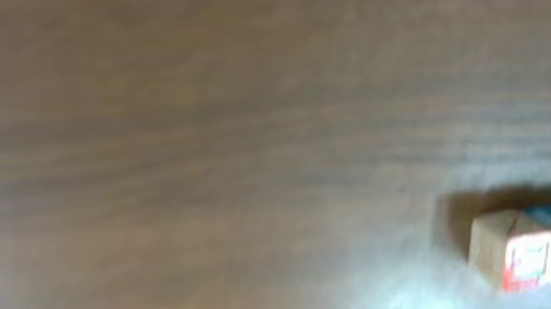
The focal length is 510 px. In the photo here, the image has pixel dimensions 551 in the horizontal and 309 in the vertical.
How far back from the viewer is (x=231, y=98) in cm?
23.7

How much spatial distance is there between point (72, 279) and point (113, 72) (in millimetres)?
100

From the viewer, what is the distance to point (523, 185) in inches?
11.15

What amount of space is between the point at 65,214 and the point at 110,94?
0.193 ft

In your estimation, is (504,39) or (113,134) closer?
(113,134)

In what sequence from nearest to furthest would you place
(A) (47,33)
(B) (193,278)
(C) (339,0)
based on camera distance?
1. (A) (47,33)
2. (C) (339,0)
3. (B) (193,278)

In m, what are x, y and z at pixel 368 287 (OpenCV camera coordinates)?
(0.052, 0.074, 0.279)

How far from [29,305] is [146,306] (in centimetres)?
5.3

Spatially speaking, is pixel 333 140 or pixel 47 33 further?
pixel 333 140

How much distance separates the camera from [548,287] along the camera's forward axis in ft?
1.010

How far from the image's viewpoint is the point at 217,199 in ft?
0.813

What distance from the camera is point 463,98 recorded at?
0.857 feet

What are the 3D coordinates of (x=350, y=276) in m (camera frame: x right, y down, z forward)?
(0.041, 0.067, 0.275)

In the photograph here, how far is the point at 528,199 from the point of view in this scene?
287mm

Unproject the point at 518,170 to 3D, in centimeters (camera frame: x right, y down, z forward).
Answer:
(13.7, 0.9, 28.0)

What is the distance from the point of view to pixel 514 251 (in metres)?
0.258

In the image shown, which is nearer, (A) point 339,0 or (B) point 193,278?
(A) point 339,0

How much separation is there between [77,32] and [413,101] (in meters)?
0.158

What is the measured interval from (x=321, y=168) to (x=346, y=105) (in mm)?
33

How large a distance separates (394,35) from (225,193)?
4.40 inches

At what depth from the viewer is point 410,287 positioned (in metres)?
0.285

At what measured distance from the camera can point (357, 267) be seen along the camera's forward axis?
10.79 inches

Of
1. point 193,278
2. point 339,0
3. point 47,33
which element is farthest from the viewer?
point 193,278
